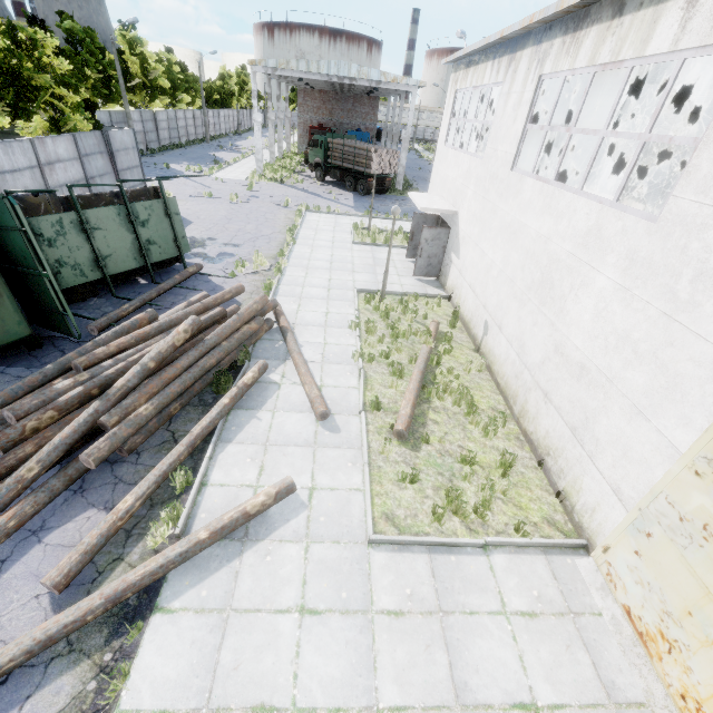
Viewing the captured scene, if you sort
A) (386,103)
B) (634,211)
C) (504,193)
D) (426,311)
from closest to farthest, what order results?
(634,211)
(504,193)
(426,311)
(386,103)

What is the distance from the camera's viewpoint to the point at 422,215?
16531mm

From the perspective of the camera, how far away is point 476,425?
8.27 m

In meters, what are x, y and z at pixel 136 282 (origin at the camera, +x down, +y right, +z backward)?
(-2.67, -7.93, -12.85)

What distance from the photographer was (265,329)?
10.6 m

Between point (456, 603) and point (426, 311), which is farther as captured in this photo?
point (426, 311)

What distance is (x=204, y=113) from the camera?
48312 millimetres

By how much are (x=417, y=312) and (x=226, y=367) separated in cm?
669

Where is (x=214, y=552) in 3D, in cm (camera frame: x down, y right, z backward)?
(305, -221, -556)

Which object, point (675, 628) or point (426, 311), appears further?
point (426, 311)

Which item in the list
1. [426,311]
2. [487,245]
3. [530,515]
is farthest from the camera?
[426,311]

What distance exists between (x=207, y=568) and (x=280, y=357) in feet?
18.4

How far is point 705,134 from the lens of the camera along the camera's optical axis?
460 centimetres

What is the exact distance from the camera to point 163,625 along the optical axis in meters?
4.73

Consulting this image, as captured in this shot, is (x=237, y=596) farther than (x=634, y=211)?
No

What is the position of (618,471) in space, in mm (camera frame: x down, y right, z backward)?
(1810, 4120, -5598)

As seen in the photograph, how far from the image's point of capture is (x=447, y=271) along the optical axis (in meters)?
14.7

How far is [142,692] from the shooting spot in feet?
13.8

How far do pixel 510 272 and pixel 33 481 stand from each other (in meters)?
10.9

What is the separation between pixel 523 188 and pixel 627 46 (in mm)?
3257

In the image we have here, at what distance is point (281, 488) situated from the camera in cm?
624

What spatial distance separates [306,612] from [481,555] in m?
2.94

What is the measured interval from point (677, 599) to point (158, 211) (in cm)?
1604
